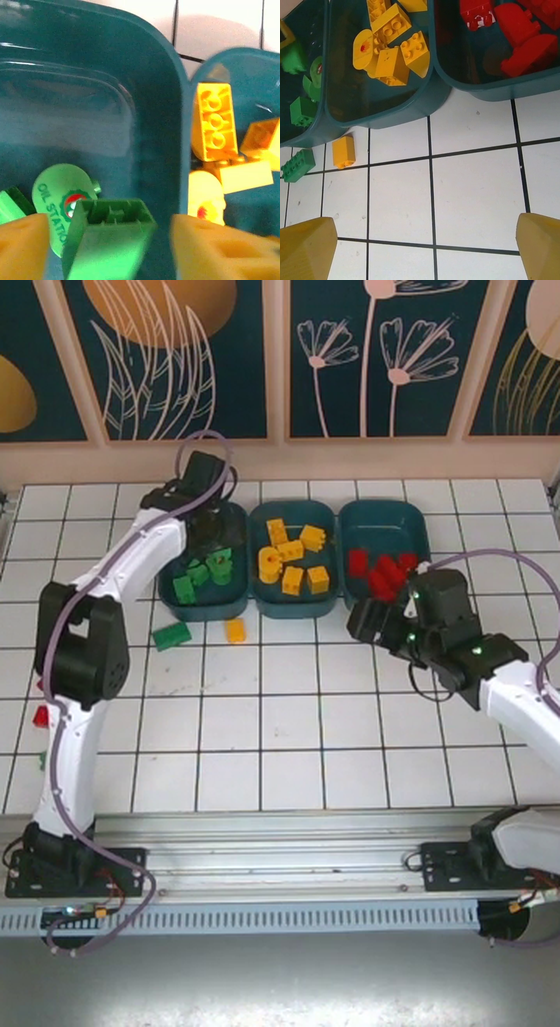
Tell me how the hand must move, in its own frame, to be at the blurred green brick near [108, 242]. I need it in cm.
0.1 to the left; 0.4 down; 0.5 back

